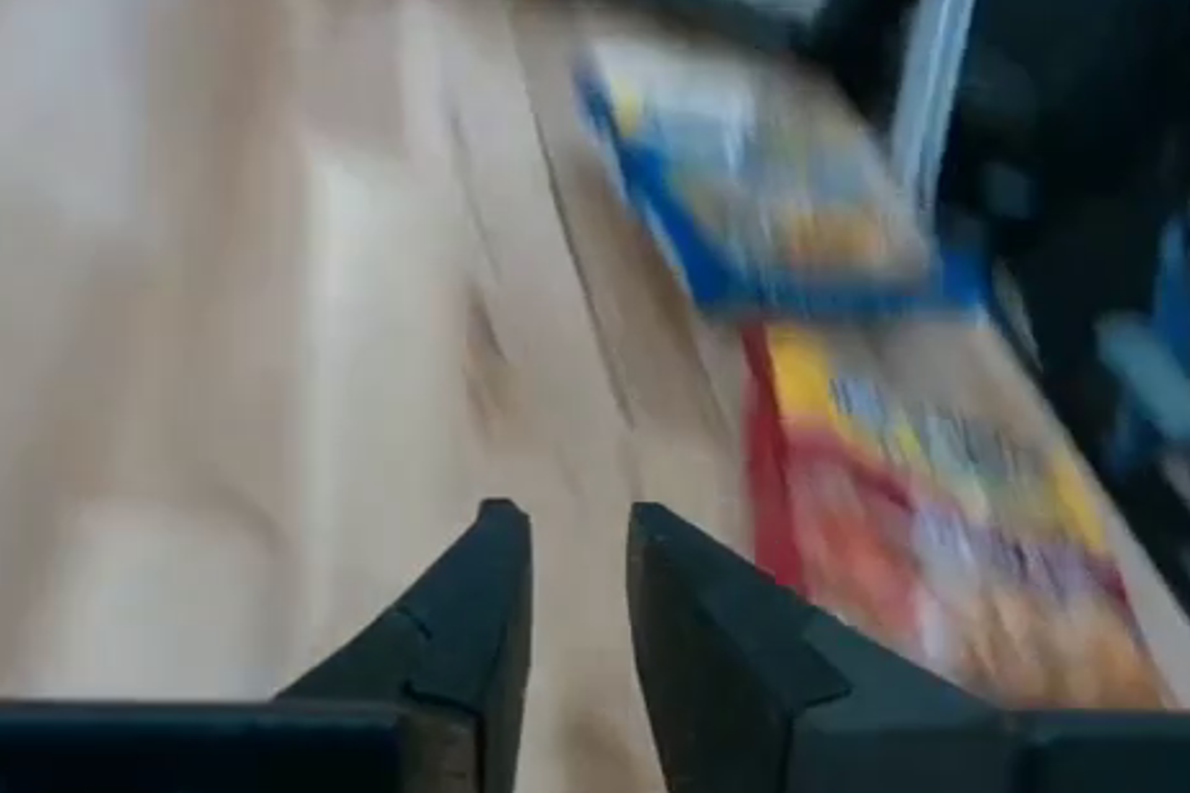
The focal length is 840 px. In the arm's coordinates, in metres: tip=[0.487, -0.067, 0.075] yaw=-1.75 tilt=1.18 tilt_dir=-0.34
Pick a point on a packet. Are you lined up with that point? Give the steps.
Packet: at (938, 518)
Where the gripper would land if lowered vertically: (415, 774)
Gap right in the picture ≈ 0.132 m
Gap up in the picture ≈ 0.074 m
Picture right, in the arm's axes = (cos(yaw), sin(yaw)) = (cos(-1.75), sin(-1.75)) = (-0.178, -0.984)
Picture up, in the arm's axes = (-sin(yaw), cos(yaw)) = (0.984, -0.178)
Move = gap right · picture right + gap up · picture up = 0.132 · (-0.178, -0.984) + 0.074 · (0.984, -0.178) = (0.049, -0.143) m
Goal = tip + move = (0.487, -0.067) + (0.049, -0.143) = (0.536, -0.210) m
Length of the move = √(0.049² + (-0.143)²) = 0.151 m
Lined up (within 0.02 m)? 0.151 ≥ 0.02, so no
